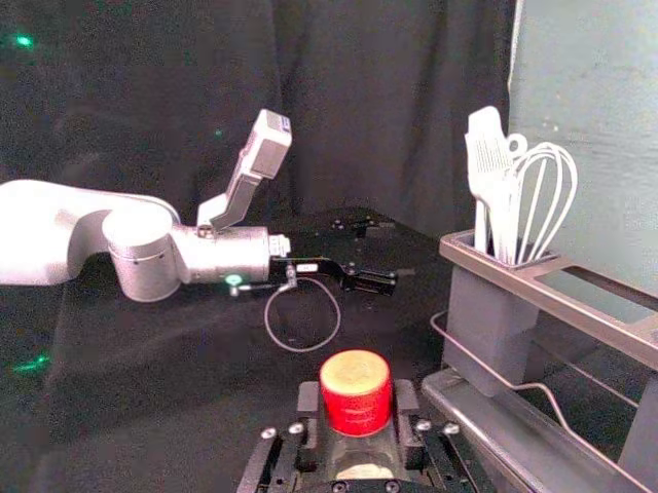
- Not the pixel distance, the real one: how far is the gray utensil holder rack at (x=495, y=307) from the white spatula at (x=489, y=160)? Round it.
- 4 in
